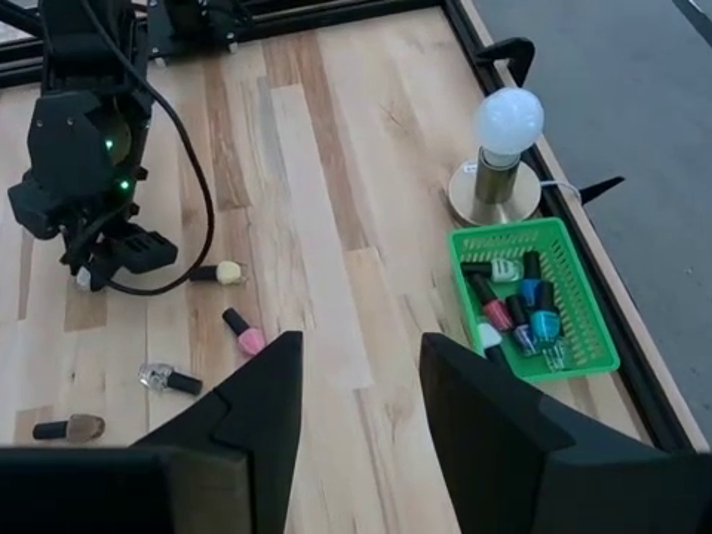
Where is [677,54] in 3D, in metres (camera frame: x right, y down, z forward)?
(1.282, -0.854, 2.029)

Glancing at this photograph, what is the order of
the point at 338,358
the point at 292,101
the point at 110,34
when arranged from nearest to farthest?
the point at 110,34 < the point at 338,358 < the point at 292,101

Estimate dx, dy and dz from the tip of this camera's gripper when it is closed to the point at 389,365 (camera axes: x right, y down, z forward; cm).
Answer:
(3.0, 7.8, 36.9)

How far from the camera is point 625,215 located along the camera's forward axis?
5.411 feet

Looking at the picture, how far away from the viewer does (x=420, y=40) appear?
70.3 cm

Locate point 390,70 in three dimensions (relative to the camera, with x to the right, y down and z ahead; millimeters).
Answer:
(47, -272, 673)

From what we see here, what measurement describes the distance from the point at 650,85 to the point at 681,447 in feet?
6.320

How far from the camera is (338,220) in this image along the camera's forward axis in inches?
21.90

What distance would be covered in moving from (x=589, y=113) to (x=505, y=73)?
4.679ft

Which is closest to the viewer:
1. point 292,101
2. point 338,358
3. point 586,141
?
point 338,358

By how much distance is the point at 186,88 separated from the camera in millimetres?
658

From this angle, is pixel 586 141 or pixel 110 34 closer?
pixel 110 34

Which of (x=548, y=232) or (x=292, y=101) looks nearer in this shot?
(x=548, y=232)

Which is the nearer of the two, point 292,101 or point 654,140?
point 292,101

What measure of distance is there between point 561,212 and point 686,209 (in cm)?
141.1

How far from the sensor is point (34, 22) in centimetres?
59.9

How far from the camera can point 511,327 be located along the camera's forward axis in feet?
1.562

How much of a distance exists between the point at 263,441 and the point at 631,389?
1.631 feet

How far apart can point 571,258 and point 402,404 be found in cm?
21.3

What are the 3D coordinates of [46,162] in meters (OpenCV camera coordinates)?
(-0.245, -0.083, 0.361)

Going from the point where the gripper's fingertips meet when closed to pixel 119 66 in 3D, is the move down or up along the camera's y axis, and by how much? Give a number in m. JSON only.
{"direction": "up", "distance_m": 0.188}

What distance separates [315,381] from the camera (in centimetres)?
46.9

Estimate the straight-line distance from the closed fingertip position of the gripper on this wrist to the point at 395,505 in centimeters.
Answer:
36.5

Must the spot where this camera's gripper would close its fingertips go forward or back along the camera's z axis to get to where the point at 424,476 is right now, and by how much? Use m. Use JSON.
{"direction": "forward", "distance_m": 0.322}

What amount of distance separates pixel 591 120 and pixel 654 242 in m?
0.533

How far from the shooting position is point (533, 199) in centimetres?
53.7

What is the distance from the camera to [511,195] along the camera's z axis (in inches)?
20.83
